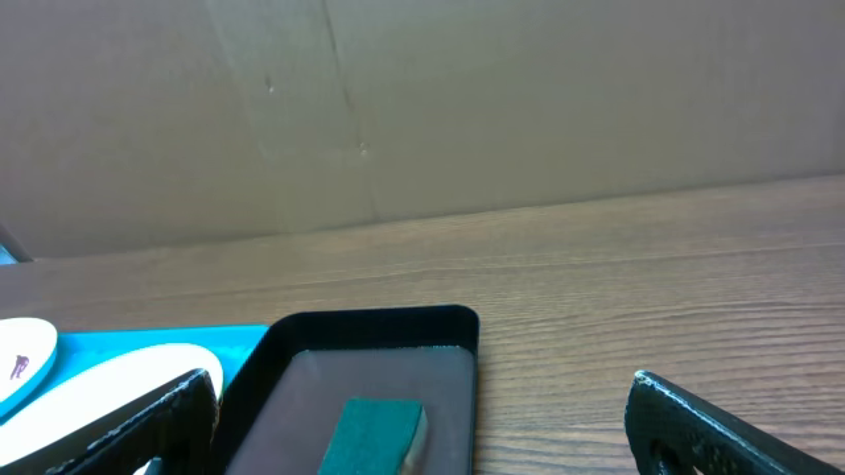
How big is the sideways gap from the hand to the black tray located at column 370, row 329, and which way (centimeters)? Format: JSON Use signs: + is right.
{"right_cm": -4.5}

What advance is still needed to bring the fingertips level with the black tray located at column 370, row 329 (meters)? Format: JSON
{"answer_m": 0.242}

